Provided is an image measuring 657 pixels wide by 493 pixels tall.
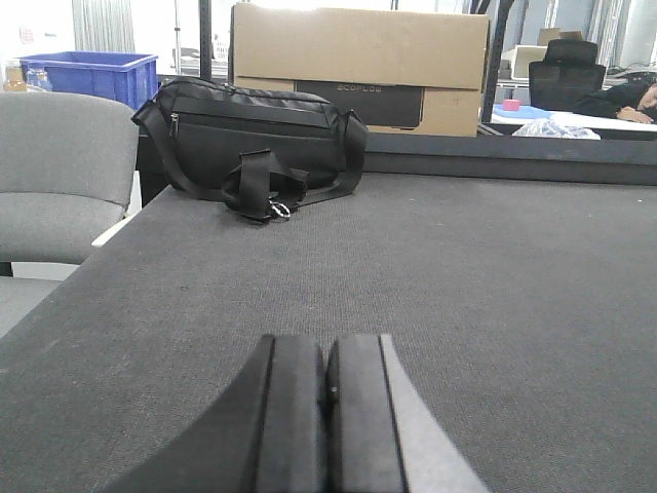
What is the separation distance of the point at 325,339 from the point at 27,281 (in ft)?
3.335

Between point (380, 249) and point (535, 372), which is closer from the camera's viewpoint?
point (535, 372)

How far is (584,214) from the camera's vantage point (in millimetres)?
765

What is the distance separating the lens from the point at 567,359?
1.328ft

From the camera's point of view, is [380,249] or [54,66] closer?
[380,249]

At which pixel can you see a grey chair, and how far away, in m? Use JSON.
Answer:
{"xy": [63, 175], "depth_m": 1.186}

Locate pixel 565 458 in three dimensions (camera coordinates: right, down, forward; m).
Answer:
(0.149, 0.142, 0.307)

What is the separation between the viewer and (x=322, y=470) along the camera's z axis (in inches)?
2.74

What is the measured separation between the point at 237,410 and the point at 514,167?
3.107 feet

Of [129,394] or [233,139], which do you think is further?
[233,139]

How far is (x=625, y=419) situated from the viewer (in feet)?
1.122

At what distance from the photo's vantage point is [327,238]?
0.629 meters

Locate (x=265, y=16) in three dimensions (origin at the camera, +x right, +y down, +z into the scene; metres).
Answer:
(-0.090, -0.358, 0.883)

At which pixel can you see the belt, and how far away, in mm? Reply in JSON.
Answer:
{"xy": [255, 185], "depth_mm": 657}

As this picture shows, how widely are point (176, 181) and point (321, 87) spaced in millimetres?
323

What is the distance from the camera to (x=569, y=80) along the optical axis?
288.0 centimetres

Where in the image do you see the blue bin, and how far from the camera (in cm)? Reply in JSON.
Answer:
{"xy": [87, 73], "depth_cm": 142.6}

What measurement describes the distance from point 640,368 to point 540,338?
7.3cm

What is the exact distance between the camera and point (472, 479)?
0.070 m

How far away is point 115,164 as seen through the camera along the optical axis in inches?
45.53
